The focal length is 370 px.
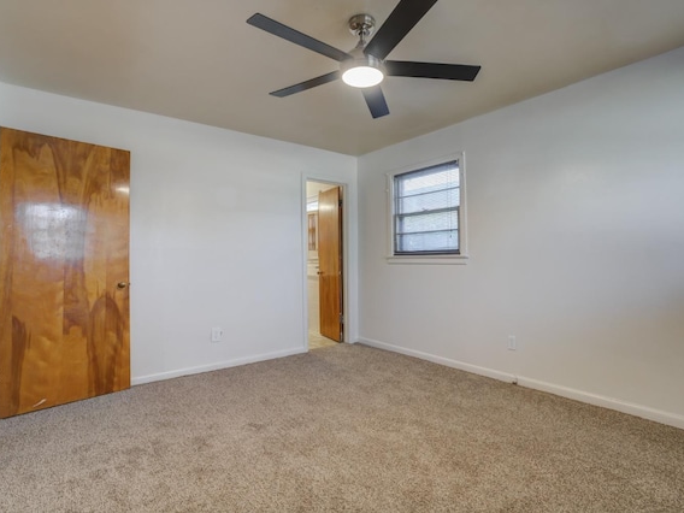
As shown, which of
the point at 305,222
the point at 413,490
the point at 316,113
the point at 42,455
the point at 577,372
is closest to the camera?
the point at 413,490

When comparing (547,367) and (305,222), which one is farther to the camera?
(305,222)

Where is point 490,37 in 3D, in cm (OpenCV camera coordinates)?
(92, -135, 223)

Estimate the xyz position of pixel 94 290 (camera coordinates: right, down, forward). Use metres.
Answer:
(-2.01, 0.28, 3.03)

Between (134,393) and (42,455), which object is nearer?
(42,455)

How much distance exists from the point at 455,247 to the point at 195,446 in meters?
2.84

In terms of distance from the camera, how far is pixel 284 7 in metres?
1.99

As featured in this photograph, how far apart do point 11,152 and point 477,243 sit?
3.85 m

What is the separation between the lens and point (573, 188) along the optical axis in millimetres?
2846

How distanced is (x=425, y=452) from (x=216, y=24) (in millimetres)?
2766

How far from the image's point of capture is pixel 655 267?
8.05 ft

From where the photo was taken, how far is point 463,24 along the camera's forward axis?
211 centimetres

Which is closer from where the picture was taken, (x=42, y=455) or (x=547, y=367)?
(x=42, y=455)

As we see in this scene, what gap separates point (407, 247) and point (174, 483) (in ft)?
10.4

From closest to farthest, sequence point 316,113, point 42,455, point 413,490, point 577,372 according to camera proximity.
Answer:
1. point 413,490
2. point 42,455
3. point 577,372
4. point 316,113

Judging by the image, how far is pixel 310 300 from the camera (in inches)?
251

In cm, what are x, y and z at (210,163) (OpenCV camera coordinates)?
(-135, -95, 378)

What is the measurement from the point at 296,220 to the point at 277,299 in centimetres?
95

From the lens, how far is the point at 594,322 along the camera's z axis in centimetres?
274

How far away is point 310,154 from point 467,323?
268 cm

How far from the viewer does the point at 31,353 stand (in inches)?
109

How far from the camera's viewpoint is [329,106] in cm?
325

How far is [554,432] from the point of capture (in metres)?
2.30
